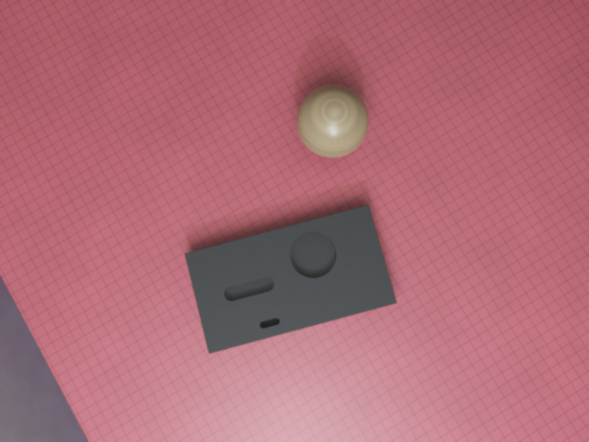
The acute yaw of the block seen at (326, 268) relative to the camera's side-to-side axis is 15 deg.
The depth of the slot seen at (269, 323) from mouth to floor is 1.1 centimeters.
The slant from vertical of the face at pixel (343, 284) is 90 deg.
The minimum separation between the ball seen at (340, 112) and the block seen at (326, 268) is 5.4 centimeters.
